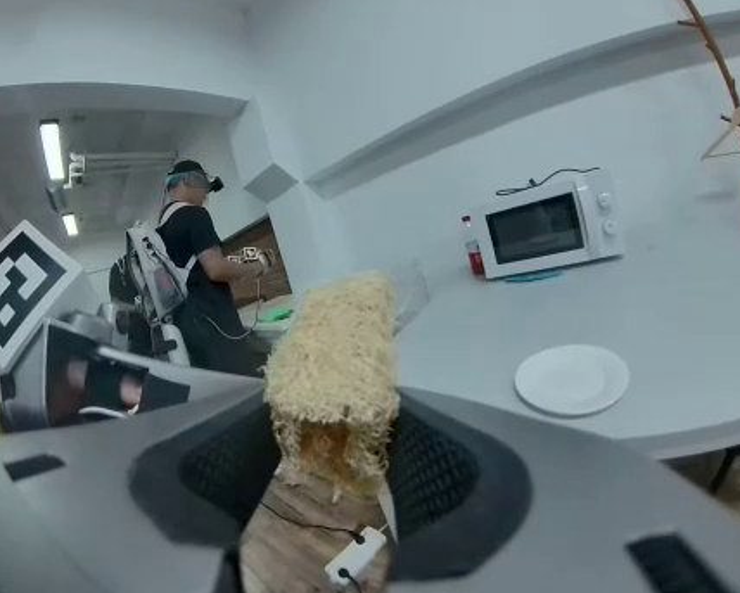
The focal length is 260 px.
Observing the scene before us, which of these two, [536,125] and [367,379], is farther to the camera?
[536,125]

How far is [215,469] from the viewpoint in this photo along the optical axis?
6.6 centimetres

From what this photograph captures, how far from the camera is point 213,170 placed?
2141 millimetres

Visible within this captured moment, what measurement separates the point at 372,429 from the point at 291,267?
1.79m

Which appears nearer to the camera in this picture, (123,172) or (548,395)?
(548,395)

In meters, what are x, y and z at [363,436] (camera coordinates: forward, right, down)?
(0.095, -0.001, 0.053)

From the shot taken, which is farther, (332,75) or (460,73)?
(332,75)

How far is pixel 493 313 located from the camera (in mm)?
609

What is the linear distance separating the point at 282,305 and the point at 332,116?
1.17 m

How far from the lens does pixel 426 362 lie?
1.619ft

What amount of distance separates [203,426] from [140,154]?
13.044ft

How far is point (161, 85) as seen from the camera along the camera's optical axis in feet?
2.83

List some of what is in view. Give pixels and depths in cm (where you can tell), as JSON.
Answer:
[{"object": "scrubber", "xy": [331, 377], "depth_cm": 10.1}, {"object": "plate", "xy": [571, 381]}]

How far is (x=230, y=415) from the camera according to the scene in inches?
3.06

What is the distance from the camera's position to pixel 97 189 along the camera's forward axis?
2.38 metres

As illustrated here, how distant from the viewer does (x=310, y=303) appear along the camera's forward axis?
4.70 inches

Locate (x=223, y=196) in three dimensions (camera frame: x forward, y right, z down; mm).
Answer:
(2154, -1408, -962)

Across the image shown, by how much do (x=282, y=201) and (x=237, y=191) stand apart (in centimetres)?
75.7
